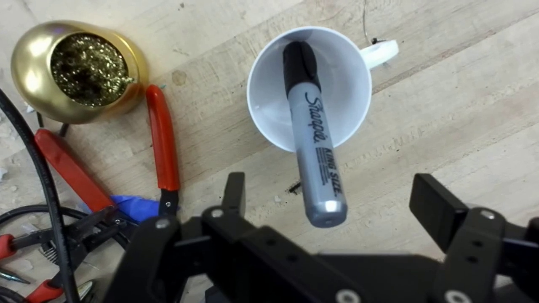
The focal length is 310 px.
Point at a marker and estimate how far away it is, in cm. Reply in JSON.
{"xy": [311, 126], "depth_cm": 17.3}
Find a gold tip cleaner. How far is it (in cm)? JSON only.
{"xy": [89, 69], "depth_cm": 19.5}
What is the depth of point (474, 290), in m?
0.072
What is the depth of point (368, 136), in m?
0.274
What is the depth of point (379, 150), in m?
0.278
